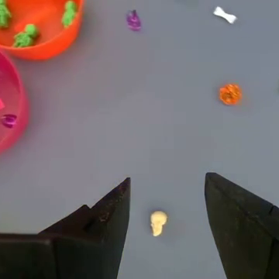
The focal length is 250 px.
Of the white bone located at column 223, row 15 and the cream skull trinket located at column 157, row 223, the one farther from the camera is the white bone.
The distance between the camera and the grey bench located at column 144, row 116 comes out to two hundred seventy-three millimetres.
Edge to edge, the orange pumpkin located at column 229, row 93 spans twenty-five millimetres.
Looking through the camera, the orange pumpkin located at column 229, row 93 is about two hundred seventy-six millimetres away.
